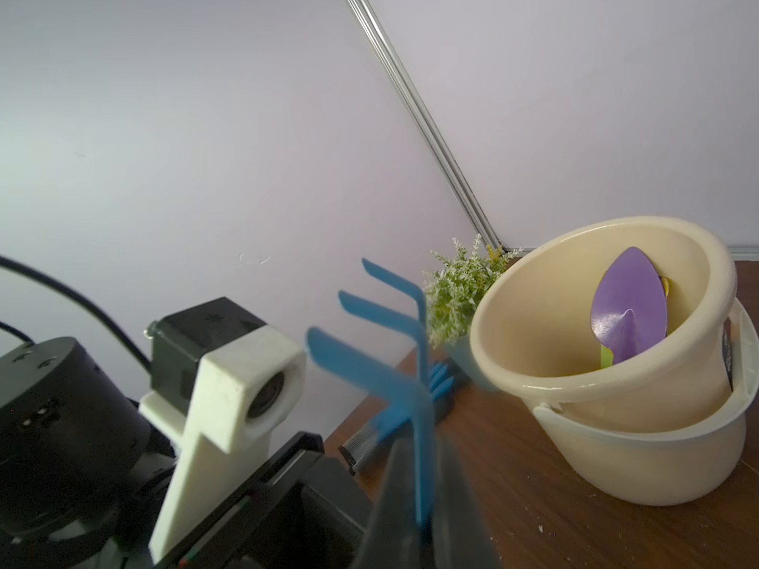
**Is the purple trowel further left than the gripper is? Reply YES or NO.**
NO

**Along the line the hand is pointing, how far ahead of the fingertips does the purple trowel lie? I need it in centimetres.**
about 22.7 cm

